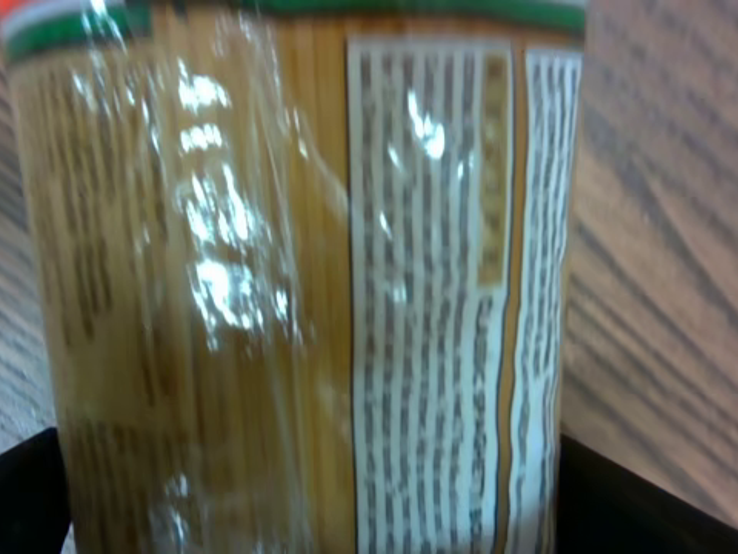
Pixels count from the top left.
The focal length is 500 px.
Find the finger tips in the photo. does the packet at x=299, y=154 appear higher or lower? higher
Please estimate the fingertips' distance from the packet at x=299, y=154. 0.062 m
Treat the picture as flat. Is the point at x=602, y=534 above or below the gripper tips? below
